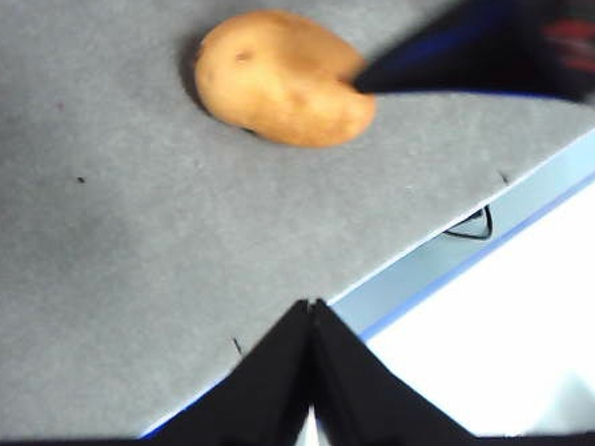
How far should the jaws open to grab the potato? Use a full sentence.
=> From the image, the width of the potato is estimated at 6.2 centimetres.
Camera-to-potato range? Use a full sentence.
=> From where the picture was taken, the potato is about 28.0 centimetres away.
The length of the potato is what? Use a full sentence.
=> Along its longest axis, the potato measures 9.2 centimetres.
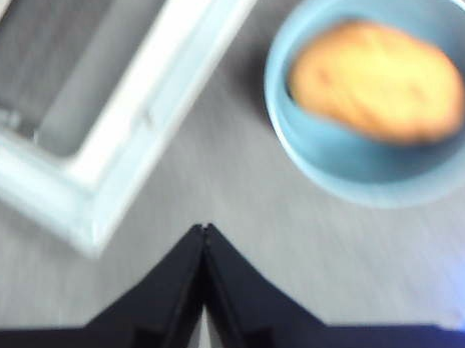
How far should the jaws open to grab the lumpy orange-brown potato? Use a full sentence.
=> From the image, the width of the lumpy orange-brown potato is estimated at 5.9 centimetres.
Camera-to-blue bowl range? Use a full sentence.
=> From where the picture was taken, the blue bowl is about 26.7 centimetres away.
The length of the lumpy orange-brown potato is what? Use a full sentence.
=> Along its longest axis, the lumpy orange-brown potato measures 9.5 centimetres.
